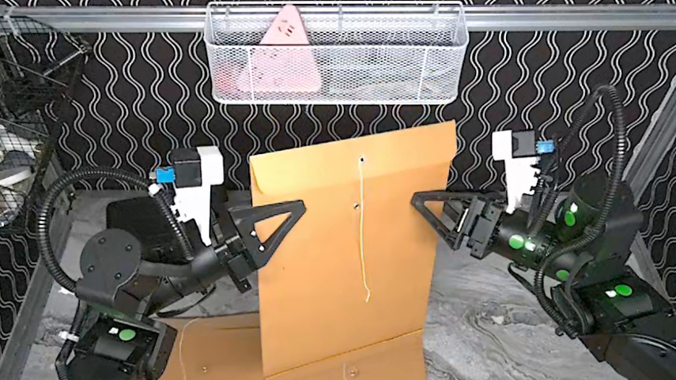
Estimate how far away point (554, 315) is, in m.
0.599
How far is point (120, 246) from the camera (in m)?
0.528
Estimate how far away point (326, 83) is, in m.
0.908
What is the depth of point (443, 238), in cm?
65.4
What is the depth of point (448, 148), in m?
0.654
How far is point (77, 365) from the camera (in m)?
0.545
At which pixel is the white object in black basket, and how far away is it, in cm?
(4, 162), 88.0 cm
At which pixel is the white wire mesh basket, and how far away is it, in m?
(421, 53), 0.861 m
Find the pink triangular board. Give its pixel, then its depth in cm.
(284, 62), 88.0 cm
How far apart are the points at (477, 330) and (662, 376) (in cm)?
50.3
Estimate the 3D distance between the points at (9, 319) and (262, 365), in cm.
59.8
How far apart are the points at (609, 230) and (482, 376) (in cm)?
47.4
